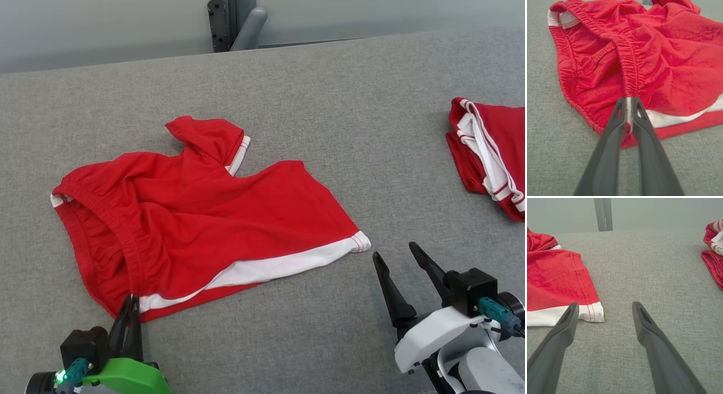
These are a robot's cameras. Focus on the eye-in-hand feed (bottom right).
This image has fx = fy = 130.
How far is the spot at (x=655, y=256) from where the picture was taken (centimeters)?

24.4 cm

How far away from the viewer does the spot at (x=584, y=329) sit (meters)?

0.149 m

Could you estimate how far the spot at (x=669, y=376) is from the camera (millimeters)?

63 mm

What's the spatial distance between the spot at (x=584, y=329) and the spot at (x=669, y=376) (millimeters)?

109 mm

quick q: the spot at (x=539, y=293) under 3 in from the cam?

no

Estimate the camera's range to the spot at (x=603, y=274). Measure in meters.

0.208 m

